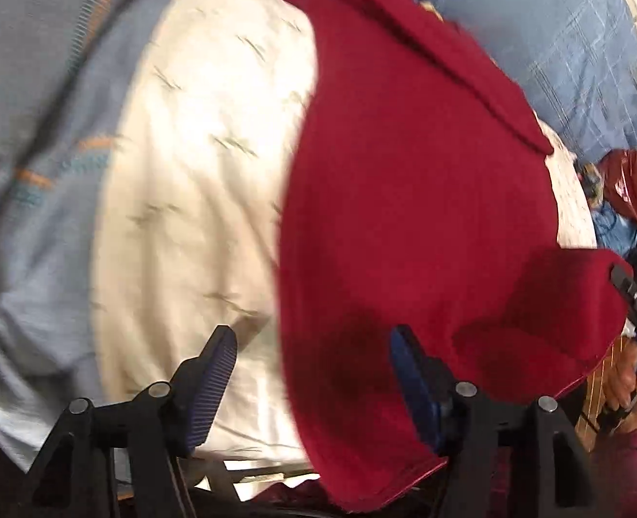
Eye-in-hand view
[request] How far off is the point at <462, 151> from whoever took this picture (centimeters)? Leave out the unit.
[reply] 20.4
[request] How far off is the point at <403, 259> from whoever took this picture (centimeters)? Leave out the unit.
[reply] 15.6
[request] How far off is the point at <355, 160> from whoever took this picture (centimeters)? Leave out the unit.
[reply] 15.6
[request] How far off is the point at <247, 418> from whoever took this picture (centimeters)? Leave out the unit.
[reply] 12.4
